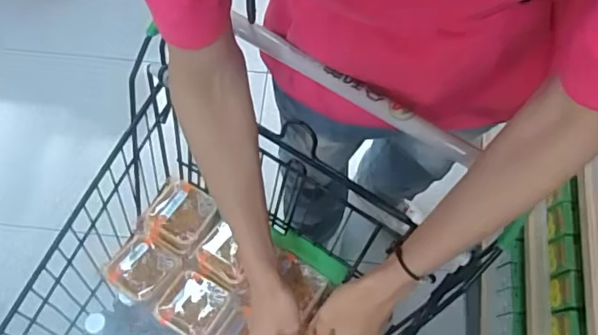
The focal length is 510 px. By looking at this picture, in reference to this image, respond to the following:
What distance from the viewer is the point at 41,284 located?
0.662 m

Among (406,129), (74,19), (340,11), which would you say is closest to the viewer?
(340,11)

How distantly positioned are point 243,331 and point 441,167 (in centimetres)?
50.7

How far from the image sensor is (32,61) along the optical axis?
200.4cm

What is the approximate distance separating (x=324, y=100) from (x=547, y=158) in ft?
1.059

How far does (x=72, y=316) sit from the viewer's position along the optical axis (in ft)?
2.527

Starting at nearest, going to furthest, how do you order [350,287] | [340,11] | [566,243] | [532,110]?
1. [532,110]
2. [340,11]
3. [350,287]
4. [566,243]

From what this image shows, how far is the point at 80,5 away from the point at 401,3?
1723mm

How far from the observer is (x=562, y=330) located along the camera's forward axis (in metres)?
0.899

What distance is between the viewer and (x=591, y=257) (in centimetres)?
80.7

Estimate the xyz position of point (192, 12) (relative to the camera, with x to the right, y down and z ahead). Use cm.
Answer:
(-7.8, -11.4, 37.3)

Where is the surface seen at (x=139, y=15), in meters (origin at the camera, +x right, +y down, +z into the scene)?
(-0.596, -0.572, 1.894)

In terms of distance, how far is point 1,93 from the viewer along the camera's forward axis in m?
1.918

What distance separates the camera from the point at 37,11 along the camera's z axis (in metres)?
1.827

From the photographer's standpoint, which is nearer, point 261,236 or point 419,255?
point 419,255

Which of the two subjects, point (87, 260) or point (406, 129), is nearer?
point (406, 129)

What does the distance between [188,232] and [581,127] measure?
0.563 m

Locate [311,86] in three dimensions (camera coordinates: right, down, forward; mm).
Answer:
(17, -107, 666)

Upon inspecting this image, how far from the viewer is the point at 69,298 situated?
738 millimetres

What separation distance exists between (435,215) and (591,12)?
22.9cm

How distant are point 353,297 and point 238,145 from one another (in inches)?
7.84

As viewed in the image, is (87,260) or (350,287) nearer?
(350,287)

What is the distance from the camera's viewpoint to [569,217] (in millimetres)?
951
